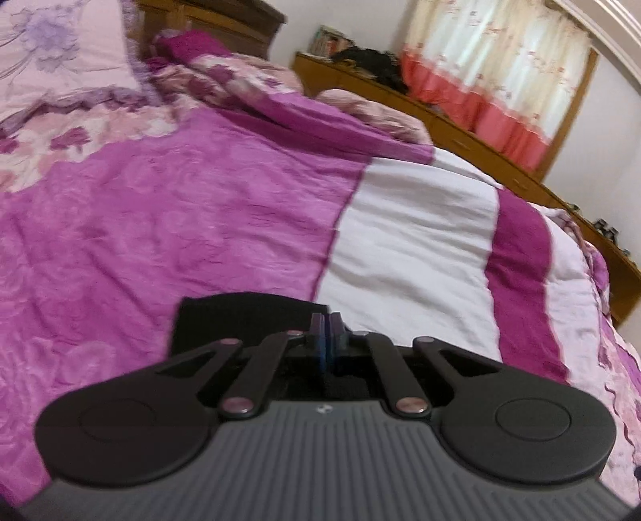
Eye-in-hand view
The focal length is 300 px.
**What depth would a depth sensor at the camera report for the point at <472, 228>? Use millimeters. Tell me briefly.**
Roughly 548 mm from the viewpoint.

**Determine whether the quilt at pixel <180, 224> is positioned farther from the camera than the point at <441, 40>. Yes or no? Not visible? Then just say 'unknown'.**
No.

**For this image, is the point at <337, 63> less than 1000 mm away from the camera? Yes or no?**
No.

**Point to a black garment, then give the depth in millimeters. Not visible? Then just say 'unknown'.**
<240, 316>, 249 mm

